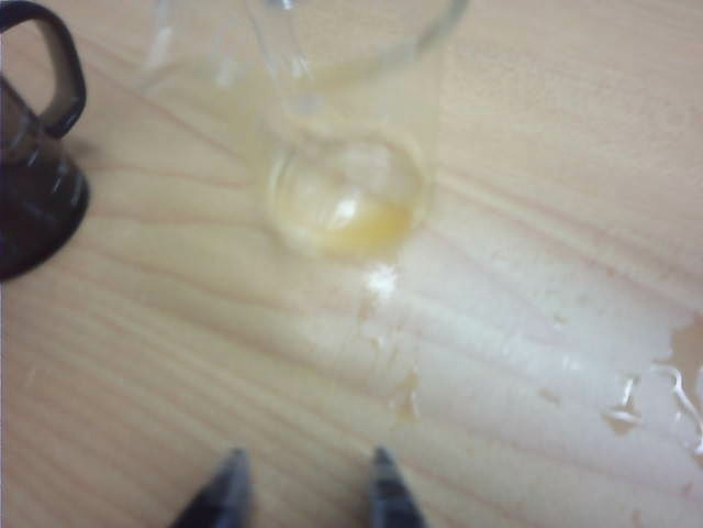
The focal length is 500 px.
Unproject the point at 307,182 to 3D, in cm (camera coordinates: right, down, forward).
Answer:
(-1.5, -2.4, 15.1)

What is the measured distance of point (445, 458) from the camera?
0.347ft

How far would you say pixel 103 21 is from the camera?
20.9 centimetres

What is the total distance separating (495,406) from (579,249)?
4.8 cm

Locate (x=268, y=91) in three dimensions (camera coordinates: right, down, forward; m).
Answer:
(-0.031, -0.060, 0.175)

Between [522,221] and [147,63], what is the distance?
0.493 feet

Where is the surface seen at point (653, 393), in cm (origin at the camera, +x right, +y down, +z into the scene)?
(6.4, 2.8, 10.9)

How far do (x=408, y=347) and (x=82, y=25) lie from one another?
195 mm

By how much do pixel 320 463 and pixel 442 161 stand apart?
9.1cm

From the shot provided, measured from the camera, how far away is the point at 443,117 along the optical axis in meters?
0.160

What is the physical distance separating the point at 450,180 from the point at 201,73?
0.103m

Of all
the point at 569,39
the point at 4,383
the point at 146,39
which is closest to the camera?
the point at 4,383

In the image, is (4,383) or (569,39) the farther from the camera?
(569,39)

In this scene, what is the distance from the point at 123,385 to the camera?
0.121 meters

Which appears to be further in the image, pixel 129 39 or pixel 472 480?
pixel 129 39

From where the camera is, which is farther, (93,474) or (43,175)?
(43,175)

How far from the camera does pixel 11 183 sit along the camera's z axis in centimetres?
12.6

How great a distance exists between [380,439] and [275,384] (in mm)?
28

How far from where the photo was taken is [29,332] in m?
0.132

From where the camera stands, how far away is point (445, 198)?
14.3cm

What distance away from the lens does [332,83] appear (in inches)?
6.86

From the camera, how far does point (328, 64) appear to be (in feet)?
0.591

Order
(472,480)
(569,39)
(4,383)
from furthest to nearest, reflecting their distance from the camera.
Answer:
1. (569,39)
2. (4,383)
3. (472,480)
